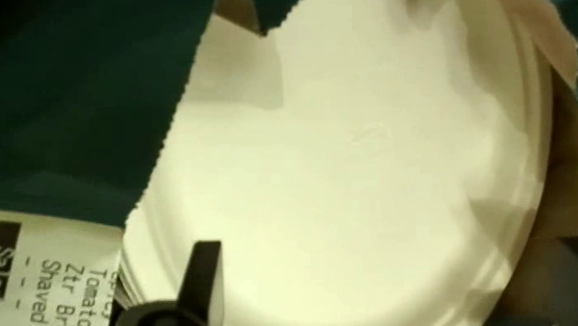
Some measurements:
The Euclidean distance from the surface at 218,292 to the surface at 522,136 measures 10.1in.
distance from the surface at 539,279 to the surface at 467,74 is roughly 4.6in
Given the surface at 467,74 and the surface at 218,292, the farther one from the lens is the surface at 467,74.
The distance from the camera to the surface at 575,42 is 9.9in.
